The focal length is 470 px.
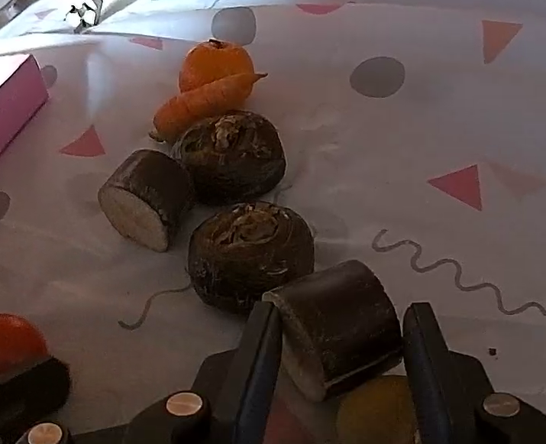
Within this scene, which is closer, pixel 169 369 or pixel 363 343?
pixel 363 343

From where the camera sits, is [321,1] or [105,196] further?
[321,1]

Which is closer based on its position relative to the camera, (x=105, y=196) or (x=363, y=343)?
(x=363, y=343)

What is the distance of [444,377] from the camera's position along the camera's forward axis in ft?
0.28

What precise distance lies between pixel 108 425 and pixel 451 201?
15.0 cm

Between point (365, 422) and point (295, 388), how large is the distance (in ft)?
0.10

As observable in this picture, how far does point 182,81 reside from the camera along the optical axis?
22.5 cm

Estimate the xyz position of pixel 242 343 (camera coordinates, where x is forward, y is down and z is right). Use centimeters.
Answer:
(10.2, 2.7, -0.7)

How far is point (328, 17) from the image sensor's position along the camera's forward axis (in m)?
0.26

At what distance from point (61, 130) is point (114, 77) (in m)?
0.05

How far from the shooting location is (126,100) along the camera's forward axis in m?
0.24

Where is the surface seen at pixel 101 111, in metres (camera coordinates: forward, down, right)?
(0.241, -0.058, -0.095)

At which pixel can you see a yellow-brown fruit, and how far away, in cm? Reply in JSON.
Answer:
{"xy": [379, 421], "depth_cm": 10.7}

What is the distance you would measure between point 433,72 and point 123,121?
6.59 inches

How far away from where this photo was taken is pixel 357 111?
22.5 centimetres

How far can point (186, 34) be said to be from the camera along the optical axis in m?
0.28

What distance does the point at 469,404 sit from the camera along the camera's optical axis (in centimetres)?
7.7

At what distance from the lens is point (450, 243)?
16.5cm
